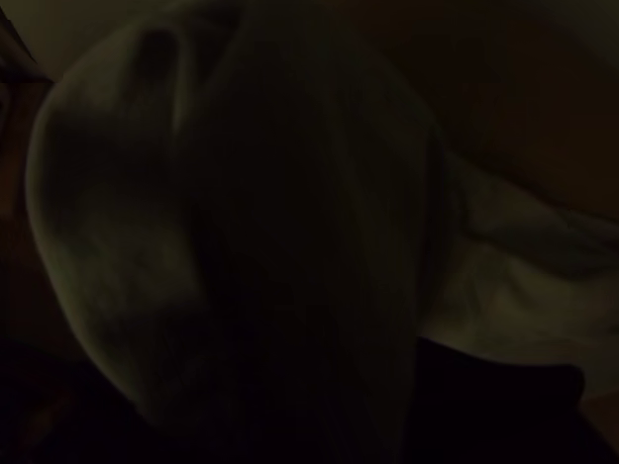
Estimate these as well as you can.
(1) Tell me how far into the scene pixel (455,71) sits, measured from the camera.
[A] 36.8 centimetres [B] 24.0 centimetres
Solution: B
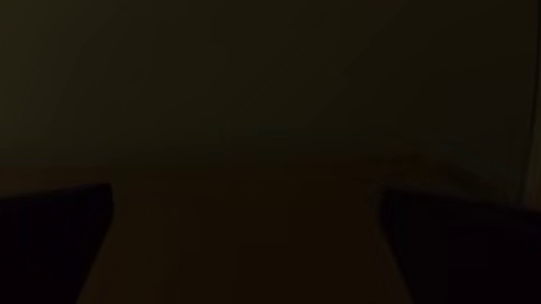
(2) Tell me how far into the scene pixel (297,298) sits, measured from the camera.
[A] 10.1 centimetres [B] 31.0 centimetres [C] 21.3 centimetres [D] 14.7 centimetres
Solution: B
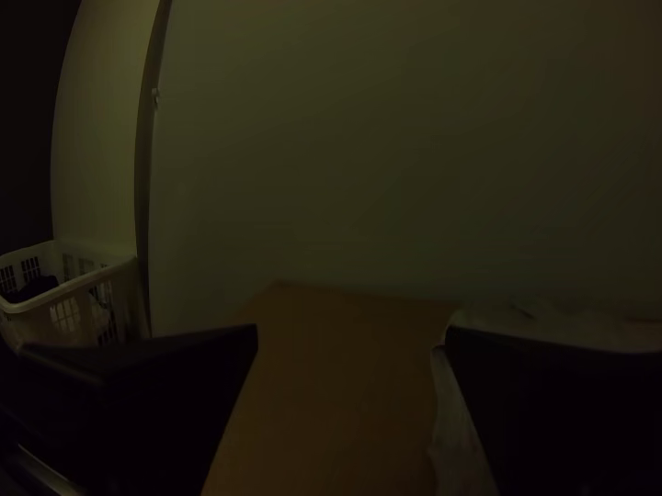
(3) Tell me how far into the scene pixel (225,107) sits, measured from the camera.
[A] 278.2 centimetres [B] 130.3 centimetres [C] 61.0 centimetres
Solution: C
